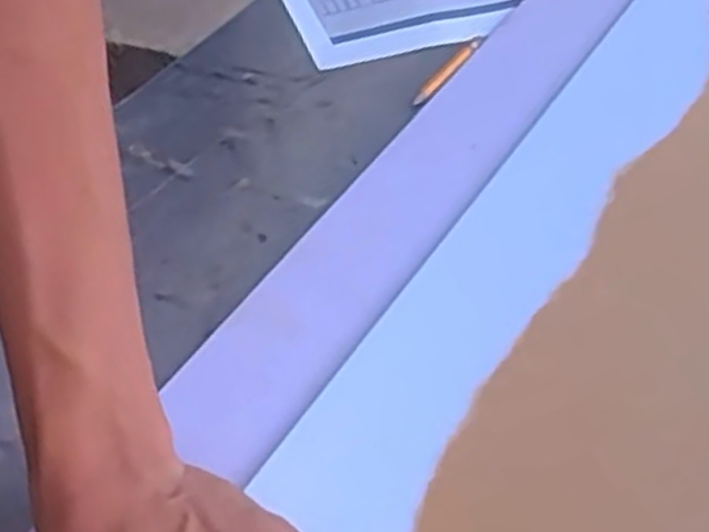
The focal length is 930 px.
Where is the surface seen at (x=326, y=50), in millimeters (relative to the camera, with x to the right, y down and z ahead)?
(-20, -151, 650)

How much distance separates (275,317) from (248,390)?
1.59 inches

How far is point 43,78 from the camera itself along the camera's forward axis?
0.311 m

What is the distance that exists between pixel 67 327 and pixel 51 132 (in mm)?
68

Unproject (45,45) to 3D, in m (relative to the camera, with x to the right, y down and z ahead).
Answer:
(-0.104, -0.074, 0.310)

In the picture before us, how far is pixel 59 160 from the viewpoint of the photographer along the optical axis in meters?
0.317

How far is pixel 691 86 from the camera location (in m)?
0.557

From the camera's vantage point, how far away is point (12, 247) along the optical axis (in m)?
0.316

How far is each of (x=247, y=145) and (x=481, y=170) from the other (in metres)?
0.147

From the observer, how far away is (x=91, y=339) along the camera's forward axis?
329mm

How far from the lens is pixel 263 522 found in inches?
13.45

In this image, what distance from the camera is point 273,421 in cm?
42.1

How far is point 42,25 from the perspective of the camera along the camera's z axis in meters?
0.308

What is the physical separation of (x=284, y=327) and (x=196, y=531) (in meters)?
0.136

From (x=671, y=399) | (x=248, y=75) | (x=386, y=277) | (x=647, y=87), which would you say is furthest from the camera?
(x=248, y=75)

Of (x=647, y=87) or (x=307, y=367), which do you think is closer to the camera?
(x=307, y=367)

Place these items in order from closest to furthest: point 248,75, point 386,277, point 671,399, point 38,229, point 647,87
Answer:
point 38,229 < point 671,399 < point 386,277 < point 647,87 < point 248,75

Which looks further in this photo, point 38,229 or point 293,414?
point 293,414

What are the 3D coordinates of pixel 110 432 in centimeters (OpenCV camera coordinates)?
(-8.8, 6.0, 33.4)

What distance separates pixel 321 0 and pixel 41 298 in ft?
1.508

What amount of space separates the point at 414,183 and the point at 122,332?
0.740ft

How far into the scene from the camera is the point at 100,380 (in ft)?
1.082

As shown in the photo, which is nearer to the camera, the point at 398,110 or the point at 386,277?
the point at 386,277
